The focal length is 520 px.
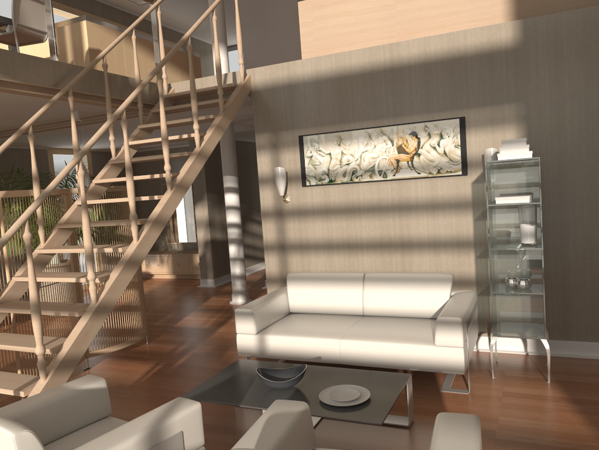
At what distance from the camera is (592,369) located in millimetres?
3878

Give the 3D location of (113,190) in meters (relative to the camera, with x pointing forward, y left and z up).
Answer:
(4.90, 1.75, 0.33)

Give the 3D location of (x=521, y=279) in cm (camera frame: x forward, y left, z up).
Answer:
(387, -166, -41)

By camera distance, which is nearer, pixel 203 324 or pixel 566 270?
pixel 566 270

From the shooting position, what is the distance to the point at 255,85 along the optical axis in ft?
16.8

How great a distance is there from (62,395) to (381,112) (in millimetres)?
3361

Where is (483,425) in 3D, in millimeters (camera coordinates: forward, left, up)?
(3150, -1117, -1213)

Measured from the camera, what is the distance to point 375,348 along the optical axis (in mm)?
3698

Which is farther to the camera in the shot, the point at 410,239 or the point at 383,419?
the point at 410,239

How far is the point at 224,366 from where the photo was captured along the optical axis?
4527 mm

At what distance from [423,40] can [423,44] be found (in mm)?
34

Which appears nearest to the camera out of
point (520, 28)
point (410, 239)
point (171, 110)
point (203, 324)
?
point (520, 28)

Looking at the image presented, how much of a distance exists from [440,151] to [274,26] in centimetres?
550

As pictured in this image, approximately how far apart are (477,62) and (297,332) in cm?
263

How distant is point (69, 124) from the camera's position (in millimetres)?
6111

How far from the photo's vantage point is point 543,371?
12.8ft

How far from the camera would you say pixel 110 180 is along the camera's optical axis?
172 inches

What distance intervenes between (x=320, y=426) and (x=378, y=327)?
3.15 feet

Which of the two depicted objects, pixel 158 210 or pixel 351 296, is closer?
pixel 158 210

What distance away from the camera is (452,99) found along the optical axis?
172 inches

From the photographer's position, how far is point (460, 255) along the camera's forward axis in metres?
4.48

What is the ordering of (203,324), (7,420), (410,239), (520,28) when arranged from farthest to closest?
(203,324), (410,239), (520,28), (7,420)

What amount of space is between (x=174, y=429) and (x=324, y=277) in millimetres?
2478
